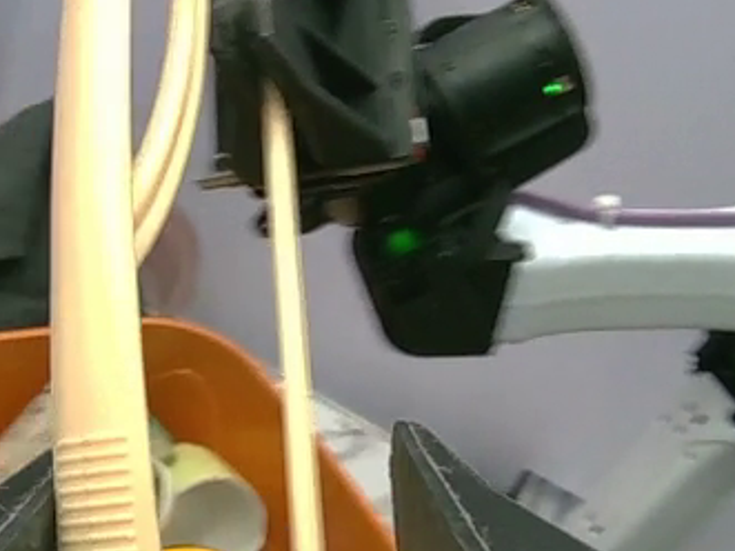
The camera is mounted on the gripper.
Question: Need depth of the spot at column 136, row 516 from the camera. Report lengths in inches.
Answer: 3.9 in.

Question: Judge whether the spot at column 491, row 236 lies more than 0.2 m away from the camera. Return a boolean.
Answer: True

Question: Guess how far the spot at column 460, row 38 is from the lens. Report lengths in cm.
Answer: 36.4 cm.

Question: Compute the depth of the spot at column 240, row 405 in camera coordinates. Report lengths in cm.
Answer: 69.6 cm.

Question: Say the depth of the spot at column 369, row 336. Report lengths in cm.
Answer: 96.8 cm.

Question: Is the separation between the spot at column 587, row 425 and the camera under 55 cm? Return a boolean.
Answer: False

